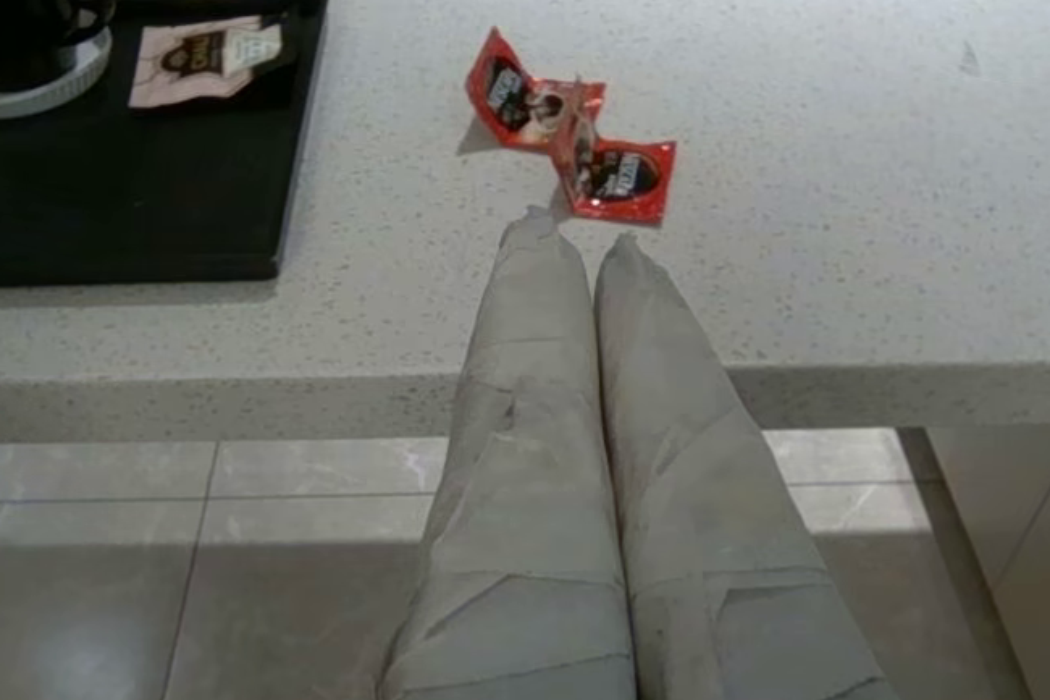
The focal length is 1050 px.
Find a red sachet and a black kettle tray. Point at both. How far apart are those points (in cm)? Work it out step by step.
Red sachet: pixel (614, 173), depth ≈ 48.3 cm
Black kettle tray: pixel (97, 193), depth ≈ 47.5 cm
Offset across the image ≈ 23.5 cm
Depth offset = 48.3 - 47.5 = 0.8 cm
Total distance = sqrt(offset across the image^2 + depth offset^2) = sqrt(23.5^2 + 0.8^2) = 23.5 cm
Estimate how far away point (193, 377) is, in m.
0.401
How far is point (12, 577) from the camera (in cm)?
138.5
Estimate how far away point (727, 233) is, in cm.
45.7
